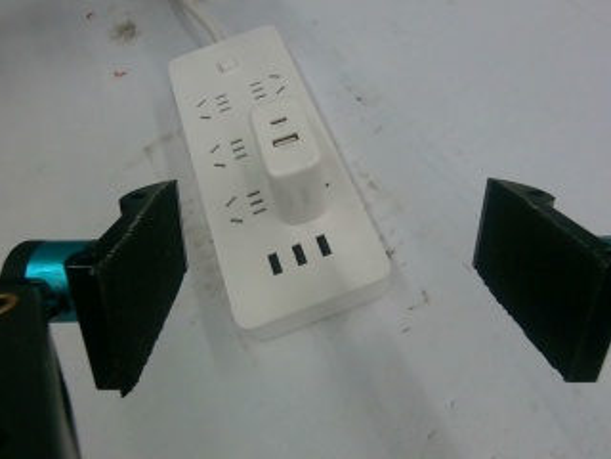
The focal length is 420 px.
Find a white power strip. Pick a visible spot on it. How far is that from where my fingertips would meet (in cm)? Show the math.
Where the fingertips would meet: pixel (330, 253), depth ~ 11.2 cm
White power strip: pixel (304, 264), depth ~ 22.1 cm
Ahead = object depth - fingertip depth = 22.1 - 11.2 = 10.9 cm
Right of the fingertips ~ -0.5 cm
Down from the fingertips ~ 1.3 cm
Distance = sqrt(ahead**2 + right**2 + down**2) = sqrt(10.9**2 + (-0.5)**2 + 1.3**2) = 11.0 cm
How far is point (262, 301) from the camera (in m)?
0.22
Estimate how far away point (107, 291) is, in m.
0.07
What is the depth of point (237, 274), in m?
0.22
